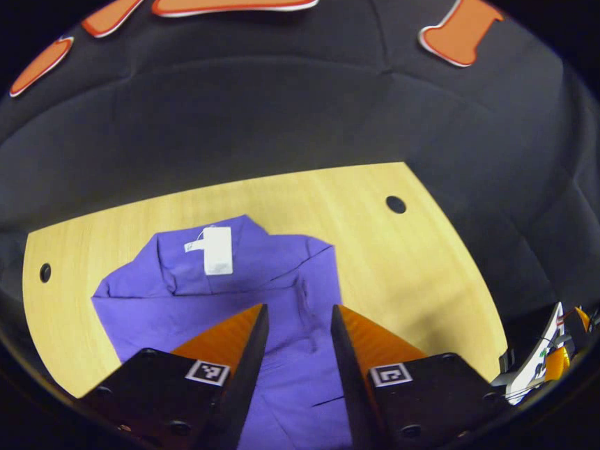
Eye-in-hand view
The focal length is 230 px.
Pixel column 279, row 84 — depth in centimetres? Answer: 24.2 cm
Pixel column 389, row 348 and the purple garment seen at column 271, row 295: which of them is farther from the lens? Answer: The purple garment seen at column 271, row 295
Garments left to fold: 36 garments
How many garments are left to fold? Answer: There are 36 garments left to fold.
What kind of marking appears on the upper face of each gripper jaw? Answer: Each jaw bears a square black-and-white fiducial marker.
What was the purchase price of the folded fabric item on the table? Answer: The photo cannot tell.
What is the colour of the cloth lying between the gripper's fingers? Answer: Purple.
